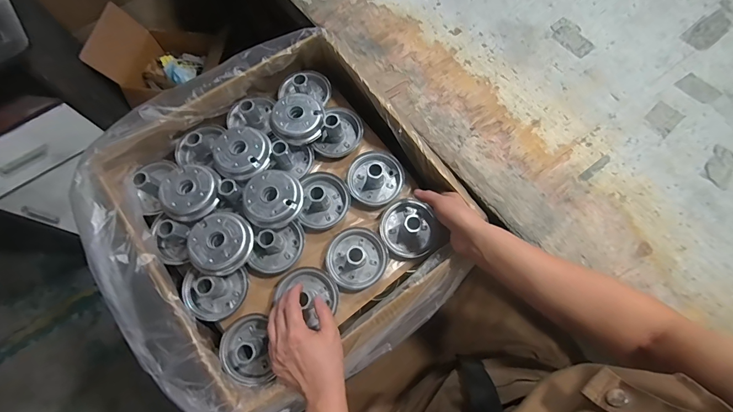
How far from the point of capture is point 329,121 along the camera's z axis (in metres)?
0.58

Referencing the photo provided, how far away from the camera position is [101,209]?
1.674ft

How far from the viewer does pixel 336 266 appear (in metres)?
0.55

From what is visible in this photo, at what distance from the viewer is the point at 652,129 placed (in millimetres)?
558

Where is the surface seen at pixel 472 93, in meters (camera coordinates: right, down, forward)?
(0.184, -0.194, 0.596)

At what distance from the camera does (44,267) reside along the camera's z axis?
4.268 ft

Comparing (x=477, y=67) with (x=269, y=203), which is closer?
(x=269, y=203)

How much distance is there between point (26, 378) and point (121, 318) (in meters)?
1.11

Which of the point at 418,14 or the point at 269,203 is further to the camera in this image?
the point at 418,14

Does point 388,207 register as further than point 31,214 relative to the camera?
No

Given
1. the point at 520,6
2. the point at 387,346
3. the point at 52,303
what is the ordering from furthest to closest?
the point at 52,303 → the point at 520,6 → the point at 387,346

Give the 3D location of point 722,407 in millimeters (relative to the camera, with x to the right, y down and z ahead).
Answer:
(226, 128, 213)

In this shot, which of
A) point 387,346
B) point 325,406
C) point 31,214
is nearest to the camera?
point 325,406

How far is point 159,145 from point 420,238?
460mm

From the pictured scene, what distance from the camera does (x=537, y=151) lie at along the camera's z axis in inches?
21.72

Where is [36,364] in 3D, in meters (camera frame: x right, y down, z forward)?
(-1.061, 0.513, 1.210)

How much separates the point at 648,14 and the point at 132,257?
97.5cm

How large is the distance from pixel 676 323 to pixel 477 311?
31.4cm

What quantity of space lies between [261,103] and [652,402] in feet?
2.12

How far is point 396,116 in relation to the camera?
0.56 metres

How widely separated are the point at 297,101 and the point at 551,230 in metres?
0.45

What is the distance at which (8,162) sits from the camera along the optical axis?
83.8 centimetres

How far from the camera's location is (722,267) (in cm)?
47.2
